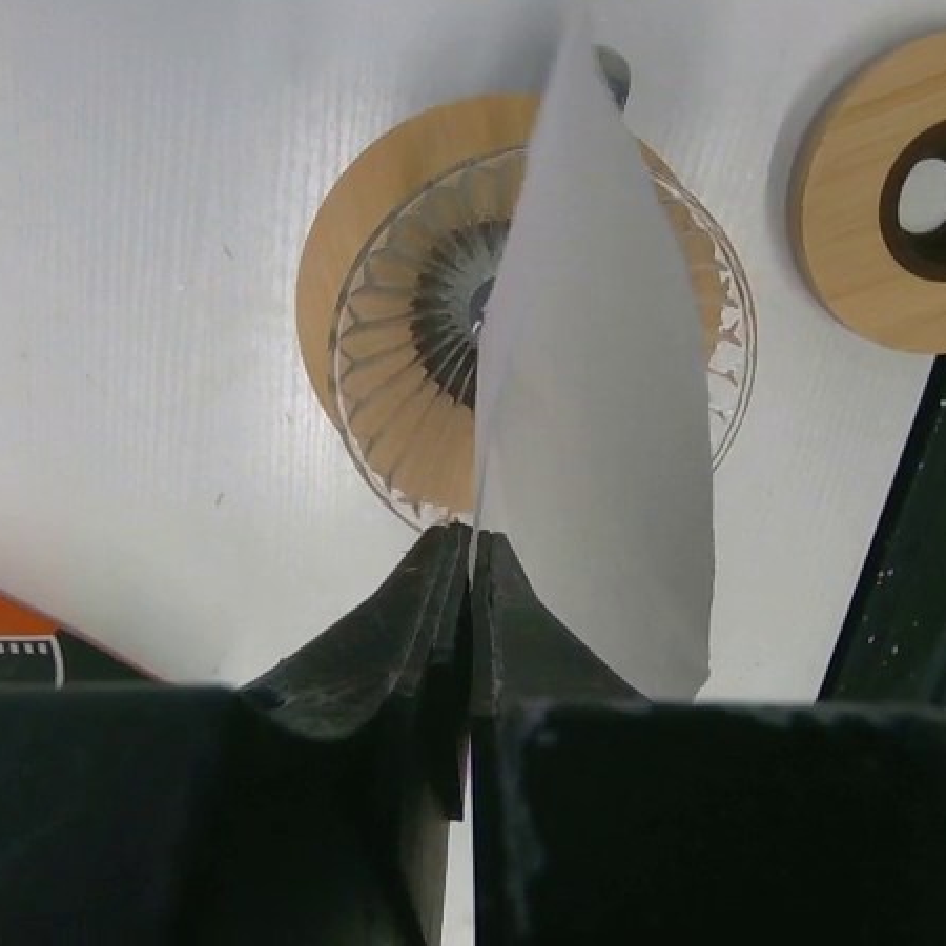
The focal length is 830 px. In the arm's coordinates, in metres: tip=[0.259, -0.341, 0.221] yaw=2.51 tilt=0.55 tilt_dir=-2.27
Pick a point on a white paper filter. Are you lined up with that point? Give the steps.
White paper filter: pixel (595, 471)
Spot straight below the gripper: (473, 391)
Gap right in the picture ≈ 0.020 m
Gap up in the picture ≈ 0.017 m, ignoring height (the point only appears below the landing spot because of the viewpoint)
Picture right, in the arm's axes = (cos(yaw), sin(yaw)) = (cos(2.51), sin(2.51)) = (-0.807, 0.590)
Picture up, in the arm's axes = (-sin(yaw), cos(yaw)) = (-0.590, -0.807)
Move = gap right × picture right + gap up × picture up = 0.020 × (-0.807, 0.590) + 0.017 × (-0.590, -0.807) = (-0.026, -0.002) m
Target = tip + move = (0.259, -0.341) + (-0.026, -0.002) = (0.233, -0.343) m
Length of the move = √((-0.026)² + (-0.002)²) = 0.026 m
Lined up (within 0.02 m)? 0.026 ≥ 0.02, so no
